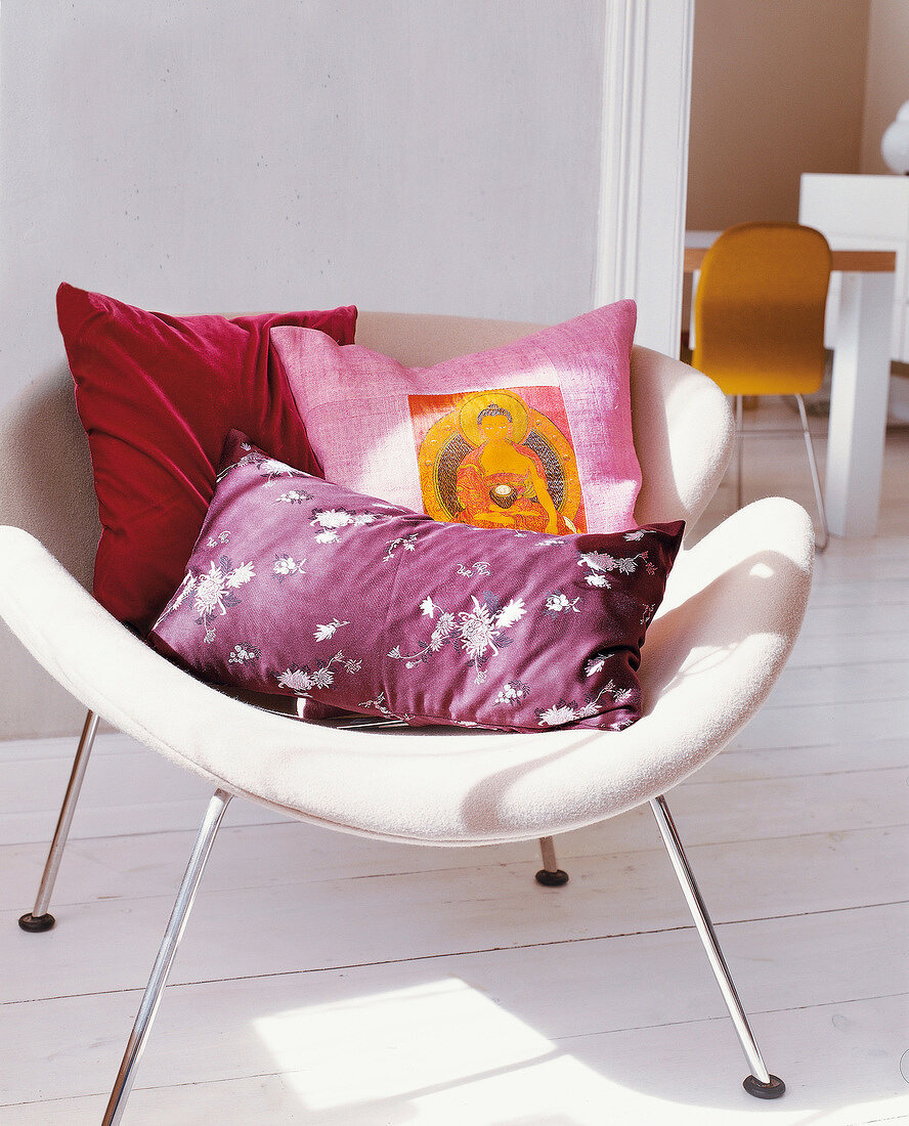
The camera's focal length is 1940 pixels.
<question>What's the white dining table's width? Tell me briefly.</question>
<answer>Close to 0.70 m.</answer>
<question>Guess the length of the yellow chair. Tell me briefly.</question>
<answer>around 0.75 m</answer>
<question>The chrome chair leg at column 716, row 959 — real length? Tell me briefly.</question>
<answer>Best guess, 0.35 m.</answer>
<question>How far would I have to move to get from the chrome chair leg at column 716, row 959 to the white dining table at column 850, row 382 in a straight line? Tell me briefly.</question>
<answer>The distance is about 2.75 m.</answer>
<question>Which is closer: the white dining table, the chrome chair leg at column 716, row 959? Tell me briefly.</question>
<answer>The chrome chair leg is closest.</answer>
